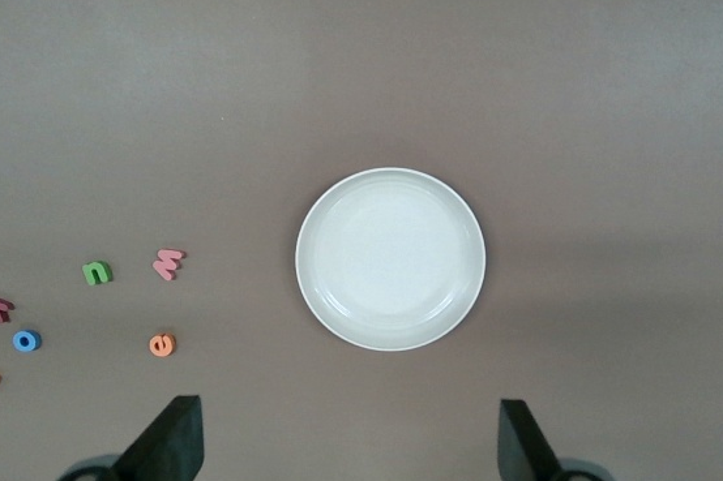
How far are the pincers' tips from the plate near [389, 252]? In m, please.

0.385

